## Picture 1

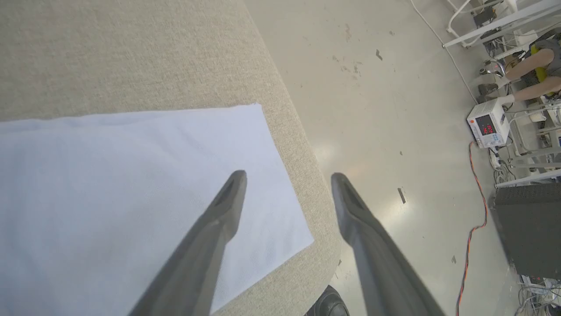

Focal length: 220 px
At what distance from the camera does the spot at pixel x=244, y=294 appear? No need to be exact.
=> The spot at pixel x=244, y=294 sits about 20 cm away.
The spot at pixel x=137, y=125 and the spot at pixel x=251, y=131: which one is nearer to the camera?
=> The spot at pixel x=137, y=125 is nearer.
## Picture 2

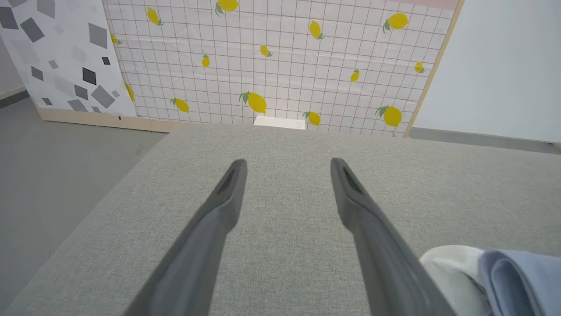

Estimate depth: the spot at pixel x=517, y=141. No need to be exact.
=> I'd say 109 cm.
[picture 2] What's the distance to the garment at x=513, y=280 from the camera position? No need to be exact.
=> Roughly 14 cm.
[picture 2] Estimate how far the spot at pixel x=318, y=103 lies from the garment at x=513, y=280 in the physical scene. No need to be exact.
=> Estimated: 79 cm.
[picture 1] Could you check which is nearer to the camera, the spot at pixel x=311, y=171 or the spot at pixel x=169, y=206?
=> Going with the spot at pixel x=169, y=206.
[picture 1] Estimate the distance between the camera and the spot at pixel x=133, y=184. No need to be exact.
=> The camera is 16 cm from the spot at pixel x=133, y=184.
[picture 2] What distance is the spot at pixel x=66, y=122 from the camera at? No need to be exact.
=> Roughly 102 cm.
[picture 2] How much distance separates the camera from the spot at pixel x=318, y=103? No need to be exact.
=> Roughly 88 cm from the viewpoint.
